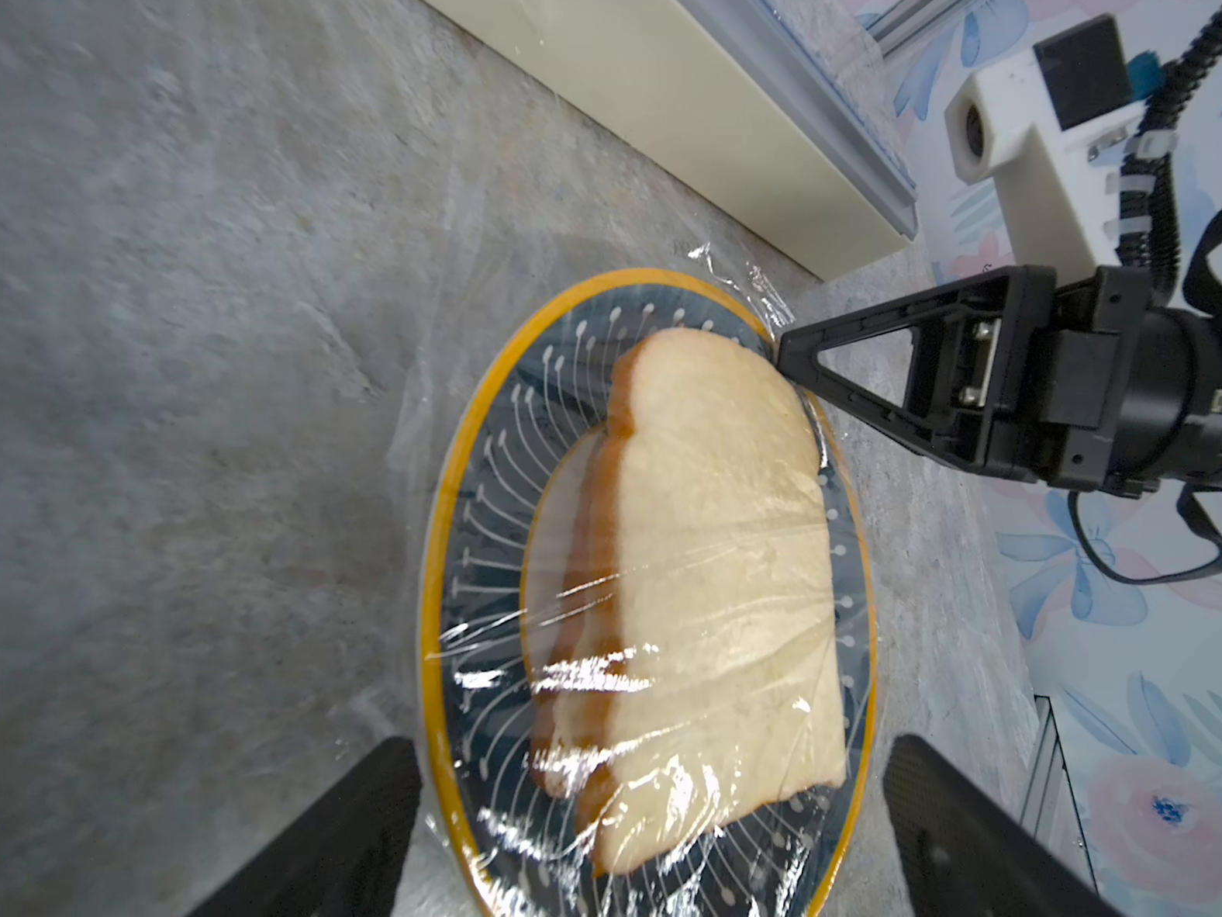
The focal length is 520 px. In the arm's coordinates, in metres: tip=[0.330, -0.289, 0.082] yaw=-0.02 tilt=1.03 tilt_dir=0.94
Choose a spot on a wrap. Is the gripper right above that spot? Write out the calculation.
Wrap: pixel (607, 671)
Going straight down, the gripper lands at: (583, 738)
Error right in the picture: about 0.005 m
Error up in the picture: about 0.012 m
Picture right, in the arm's axes = (cos(yaw), sin(yaw)) = (cos(-0.02), sin(-0.02)) = (1.000, -0.020)
Picture up, in the arm's axes = (-sin(yaw), cos(yaw)) = (0.020, 1.000)
Move = error right * picture right + error up * picture up = 0.005 * (1.000, -0.020) + 0.012 * (0.020, 1.000) = (0.005, 0.012) m
New position = tip + move = (0.330, -0.289) + (0.005, 0.012) = (0.335, -0.277) m
Distance to move = sqrt(0.005^2 + 0.012^2) = 0.013 m
Lined up (within 0.02 m)? 0.013 < 0.02, so yes
